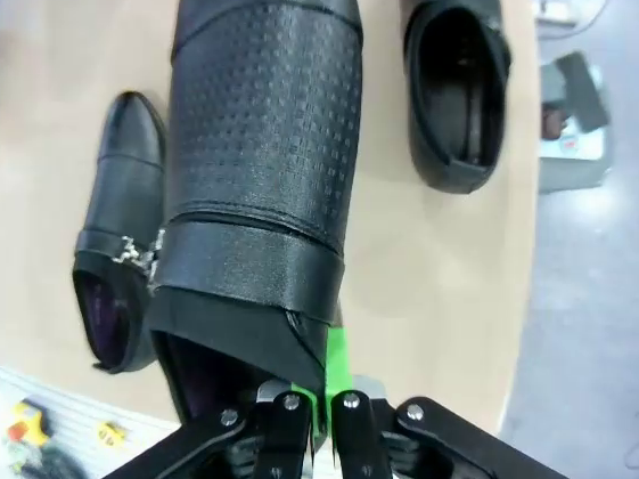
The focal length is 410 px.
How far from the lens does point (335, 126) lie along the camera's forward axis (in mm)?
123

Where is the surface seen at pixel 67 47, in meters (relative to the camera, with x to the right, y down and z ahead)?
(-0.297, -0.226, 0.386)

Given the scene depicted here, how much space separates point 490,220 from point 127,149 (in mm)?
338

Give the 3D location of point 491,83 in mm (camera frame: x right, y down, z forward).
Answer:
(122, -110, 261)

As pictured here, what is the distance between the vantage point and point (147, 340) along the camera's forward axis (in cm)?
35.9

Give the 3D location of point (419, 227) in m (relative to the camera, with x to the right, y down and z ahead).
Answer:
(0.088, -0.010, 0.356)

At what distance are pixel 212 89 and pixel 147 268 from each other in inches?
10.58

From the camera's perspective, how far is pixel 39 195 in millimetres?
432

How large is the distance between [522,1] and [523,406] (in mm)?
1378

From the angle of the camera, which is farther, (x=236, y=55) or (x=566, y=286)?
(x=566, y=286)

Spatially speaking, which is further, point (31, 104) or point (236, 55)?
point (31, 104)

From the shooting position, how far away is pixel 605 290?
1.143 meters

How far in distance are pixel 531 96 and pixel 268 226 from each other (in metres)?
0.308

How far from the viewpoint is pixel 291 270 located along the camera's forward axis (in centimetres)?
11.3

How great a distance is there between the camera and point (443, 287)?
36.2cm

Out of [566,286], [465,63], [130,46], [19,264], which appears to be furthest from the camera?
[566,286]

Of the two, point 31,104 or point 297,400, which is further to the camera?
point 31,104

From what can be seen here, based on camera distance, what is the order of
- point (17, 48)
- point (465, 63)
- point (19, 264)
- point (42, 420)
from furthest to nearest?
point (42, 420) → point (19, 264) → point (17, 48) → point (465, 63)

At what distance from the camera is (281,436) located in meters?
0.091

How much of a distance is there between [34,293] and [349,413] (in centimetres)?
53.9

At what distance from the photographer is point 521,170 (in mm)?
328

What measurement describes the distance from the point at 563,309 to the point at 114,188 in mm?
1329

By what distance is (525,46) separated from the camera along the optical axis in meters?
0.305
